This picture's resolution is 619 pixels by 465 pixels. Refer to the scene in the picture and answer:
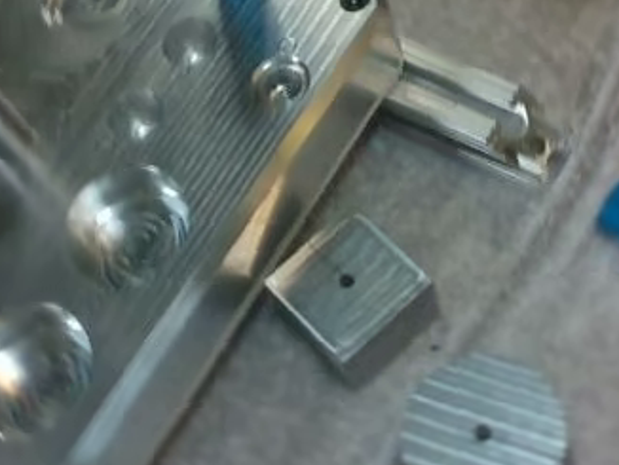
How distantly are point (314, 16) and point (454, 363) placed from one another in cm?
12.1

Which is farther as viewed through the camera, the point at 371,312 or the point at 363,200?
the point at 363,200

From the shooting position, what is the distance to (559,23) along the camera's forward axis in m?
0.42

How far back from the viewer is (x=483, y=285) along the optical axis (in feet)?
1.26

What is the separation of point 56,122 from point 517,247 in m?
0.16

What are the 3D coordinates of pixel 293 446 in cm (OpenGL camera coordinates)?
(-0.5, -7.0, -37.7)

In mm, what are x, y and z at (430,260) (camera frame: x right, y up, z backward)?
(41, -10, -394)

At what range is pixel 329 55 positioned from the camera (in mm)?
370

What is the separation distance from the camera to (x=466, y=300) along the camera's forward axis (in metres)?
0.38

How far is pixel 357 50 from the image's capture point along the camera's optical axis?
14.69 inches

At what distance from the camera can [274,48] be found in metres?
0.38

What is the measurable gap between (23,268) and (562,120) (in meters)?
0.19

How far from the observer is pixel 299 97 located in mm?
366

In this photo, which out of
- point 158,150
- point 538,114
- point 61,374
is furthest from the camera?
point 538,114

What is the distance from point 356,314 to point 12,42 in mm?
151

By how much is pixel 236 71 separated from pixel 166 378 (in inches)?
3.97

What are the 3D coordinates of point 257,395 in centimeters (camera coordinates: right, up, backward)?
(-1.8, -5.5, -38.8)

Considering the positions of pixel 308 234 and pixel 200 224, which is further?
pixel 308 234

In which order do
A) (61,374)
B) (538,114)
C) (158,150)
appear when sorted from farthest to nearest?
1. (538,114)
2. (158,150)
3. (61,374)

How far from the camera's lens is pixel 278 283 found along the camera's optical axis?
0.37 m

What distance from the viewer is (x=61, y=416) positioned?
340 millimetres

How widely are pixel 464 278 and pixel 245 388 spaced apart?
0.271 feet
